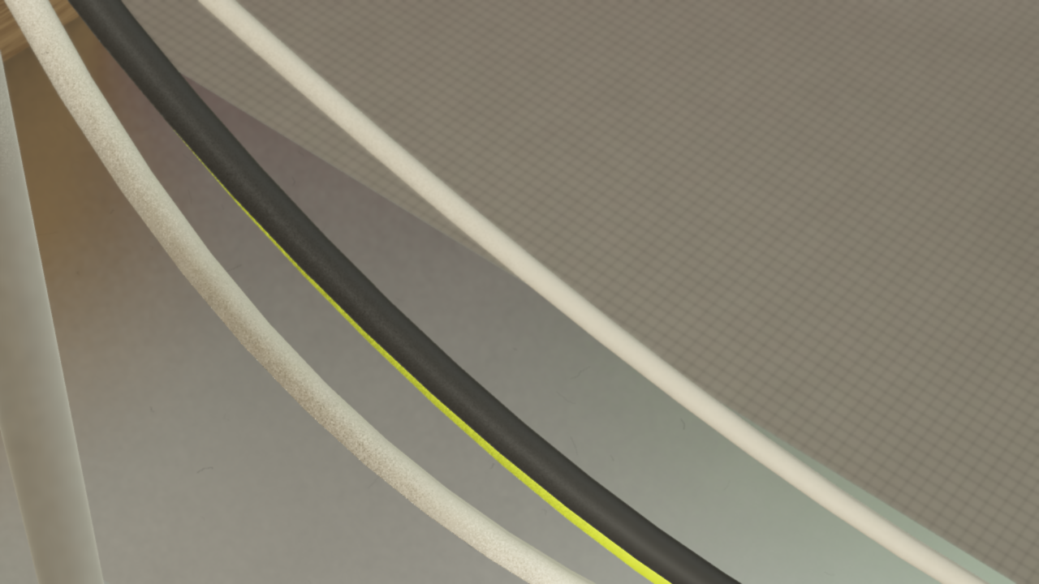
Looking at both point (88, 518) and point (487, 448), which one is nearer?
point (487, 448)

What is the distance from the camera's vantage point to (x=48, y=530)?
1.517ft

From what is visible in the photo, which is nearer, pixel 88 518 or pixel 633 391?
pixel 88 518

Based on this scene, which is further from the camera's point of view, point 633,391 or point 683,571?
point 633,391

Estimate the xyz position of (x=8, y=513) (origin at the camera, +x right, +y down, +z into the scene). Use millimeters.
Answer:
(-193, 83, 629)

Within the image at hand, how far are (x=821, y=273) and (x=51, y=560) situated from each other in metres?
1.464

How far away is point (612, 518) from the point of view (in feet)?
1.132

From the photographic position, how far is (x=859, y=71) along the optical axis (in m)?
2.105

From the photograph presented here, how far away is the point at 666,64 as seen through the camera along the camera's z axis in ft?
6.843

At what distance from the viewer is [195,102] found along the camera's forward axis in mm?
324

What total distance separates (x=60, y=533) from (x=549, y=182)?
148.1 centimetres

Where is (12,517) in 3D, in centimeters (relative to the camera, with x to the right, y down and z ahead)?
(-19.1, 8.5, 62.8)

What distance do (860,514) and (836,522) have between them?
1.161ft

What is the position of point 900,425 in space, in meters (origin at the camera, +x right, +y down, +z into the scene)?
(0.392, 0.137, 1.717)

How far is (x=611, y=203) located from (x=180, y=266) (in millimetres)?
1566

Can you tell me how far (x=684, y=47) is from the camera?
211.2 centimetres

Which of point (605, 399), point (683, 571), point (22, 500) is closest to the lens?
point (683, 571)

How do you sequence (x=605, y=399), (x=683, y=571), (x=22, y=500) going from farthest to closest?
(x=605, y=399) → (x=22, y=500) → (x=683, y=571)

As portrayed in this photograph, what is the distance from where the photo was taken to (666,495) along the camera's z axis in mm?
657

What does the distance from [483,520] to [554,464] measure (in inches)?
1.45

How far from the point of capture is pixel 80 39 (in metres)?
0.818

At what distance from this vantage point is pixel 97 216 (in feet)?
2.419

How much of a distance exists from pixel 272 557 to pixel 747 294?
1255 mm
